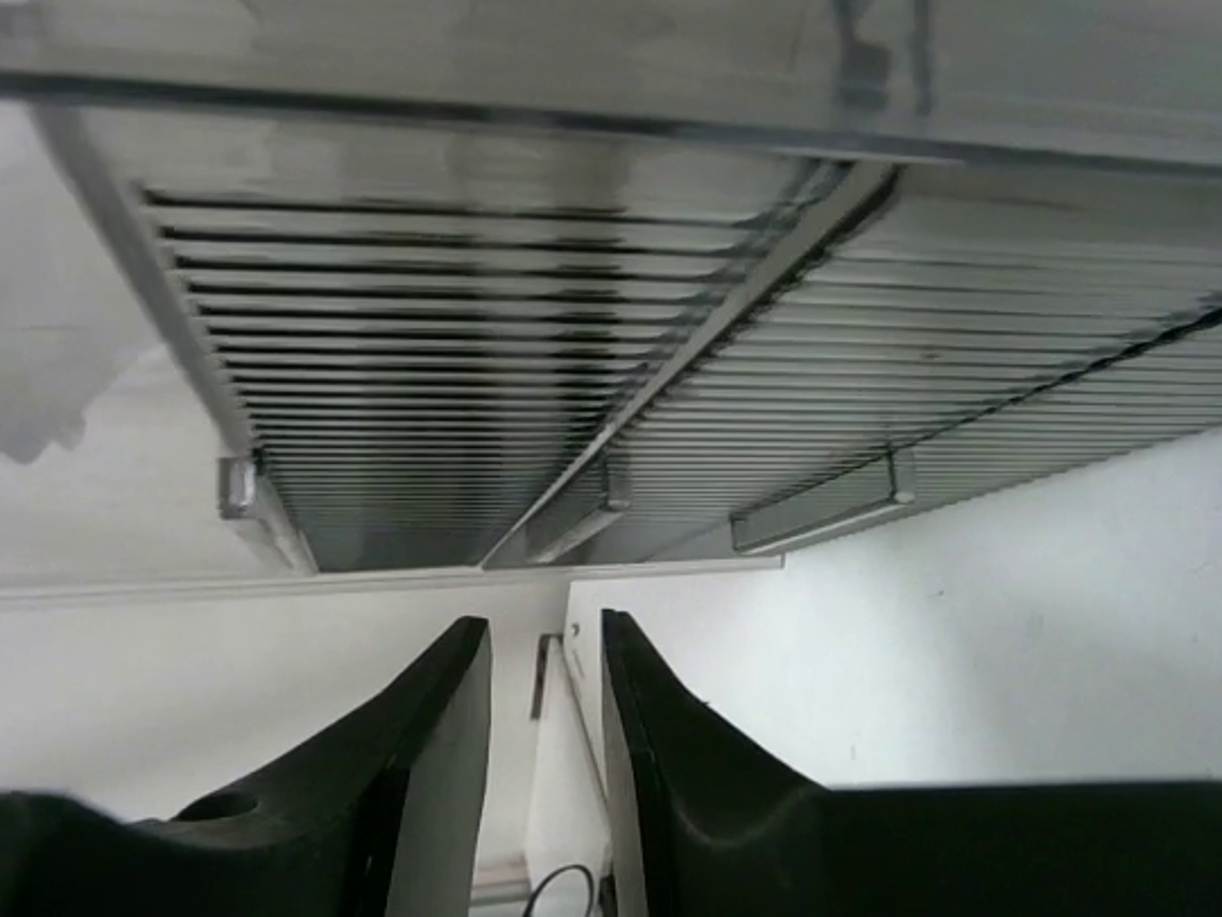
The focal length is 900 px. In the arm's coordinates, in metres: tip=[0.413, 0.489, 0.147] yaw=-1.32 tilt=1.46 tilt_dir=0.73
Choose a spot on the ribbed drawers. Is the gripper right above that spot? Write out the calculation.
Ribbed drawers: pixel (598, 306)
Where the gripper would land: (1107, 634)
Error right in the picture ≈ 0.076 m, after correcting for the viewing angle (in raw pixels, the point is left of the landing spot)
Error up in the picture ≈ 0.023 m
Picture right, in the arm's axes = (cos(yaw), sin(yaw)) = (cos(-1.32), sin(-1.32)) = (0.248, -0.969)
Picture up, in the arm's axes = (-sin(yaw), cos(yaw)) = (0.969, 0.248)
Move = error right × picture right + error up × picture up = 0.076 × (0.248, -0.969) + 0.023 × (0.969, 0.248) = (0.041, -0.068) m
New position = tip + move = (0.413, 0.489) + (0.041, -0.068) = (0.454, 0.421) m
Distance to move = √(0.041² + (-0.068)²) = 0.079 m
Lined up (within 0.02 m)? 0.079 ≥ 0.02, so no
